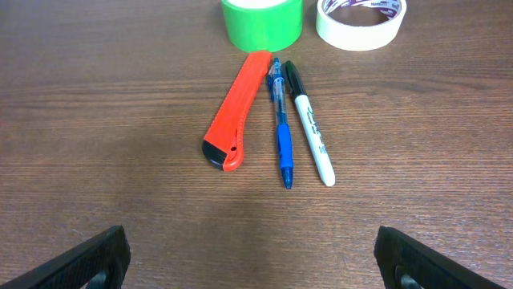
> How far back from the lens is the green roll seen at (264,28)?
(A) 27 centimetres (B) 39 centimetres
(A)
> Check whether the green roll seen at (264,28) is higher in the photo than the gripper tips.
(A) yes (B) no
(A)
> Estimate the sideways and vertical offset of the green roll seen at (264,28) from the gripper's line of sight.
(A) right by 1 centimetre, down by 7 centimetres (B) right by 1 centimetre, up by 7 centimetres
(B)
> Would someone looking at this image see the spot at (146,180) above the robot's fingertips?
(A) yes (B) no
(A)
